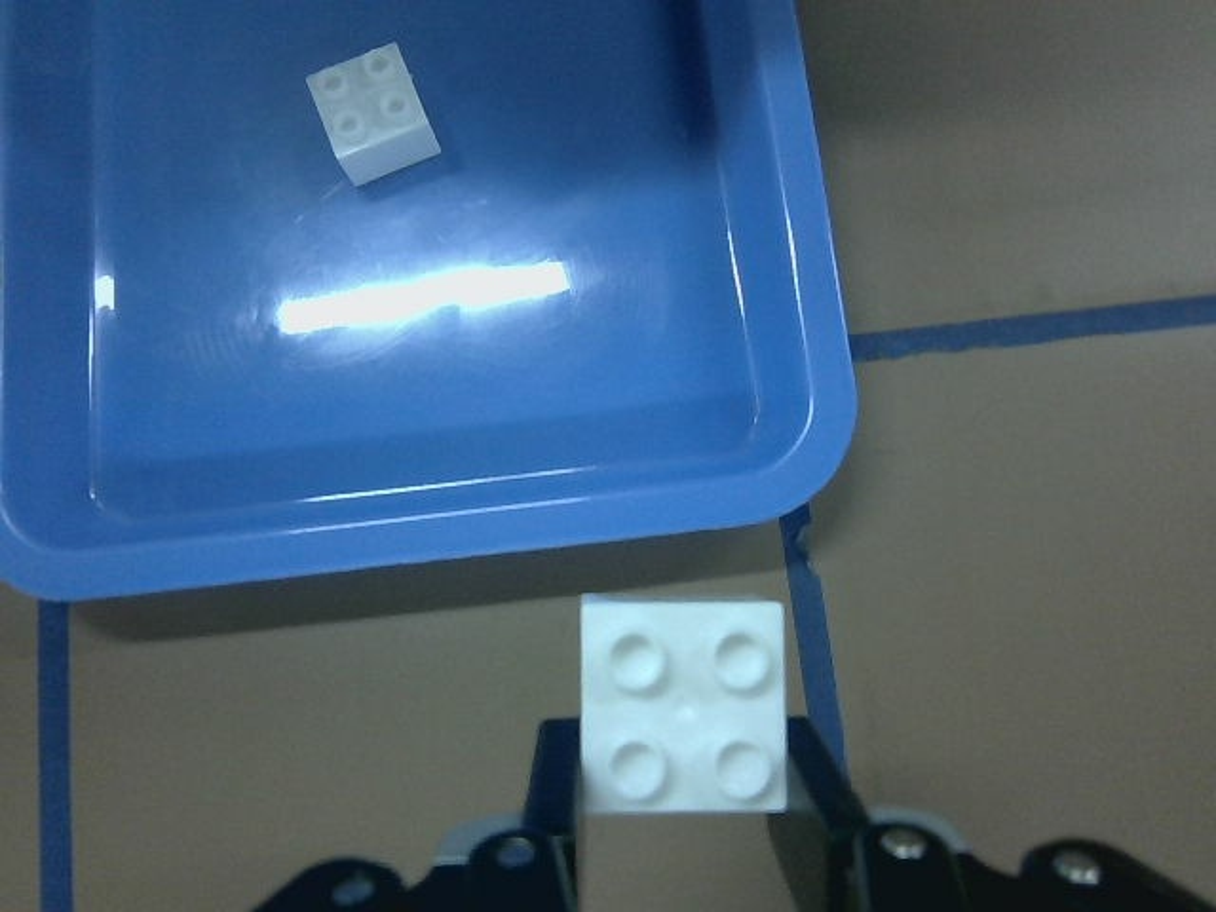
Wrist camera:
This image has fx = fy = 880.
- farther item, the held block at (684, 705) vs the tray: The tray
